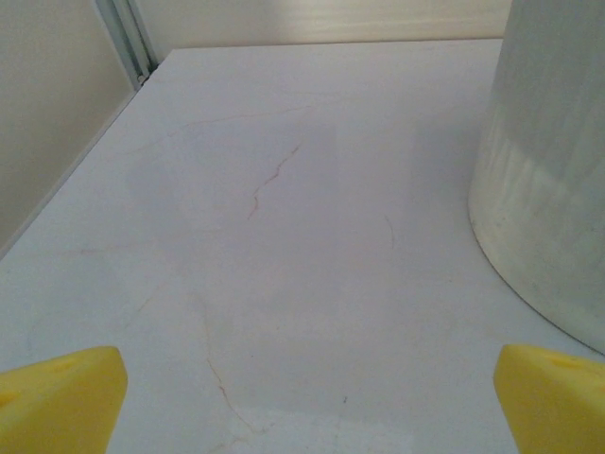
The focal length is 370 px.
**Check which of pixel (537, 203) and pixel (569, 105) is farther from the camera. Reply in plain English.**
Of pixel (537, 203) and pixel (569, 105), the camera is farther from pixel (537, 203).

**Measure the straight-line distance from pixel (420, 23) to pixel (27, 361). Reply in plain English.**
The vector from pixel (420, 23) to pixel (27, 361) has a length of 51.3cm.

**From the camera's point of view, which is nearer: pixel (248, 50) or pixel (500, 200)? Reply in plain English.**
Between pixel (248, 50) and pixel (500, 200), the one more in the foreground is pixel (500, 200).

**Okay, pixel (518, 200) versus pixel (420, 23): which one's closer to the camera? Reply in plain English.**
In the comparison between pixel (518, 200) and pixel (420, 23), the closer to the camera is pixel (518, 200).

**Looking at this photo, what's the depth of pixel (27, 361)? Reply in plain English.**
The image puts pixel (27, 361) at a depth of 21.7cm.

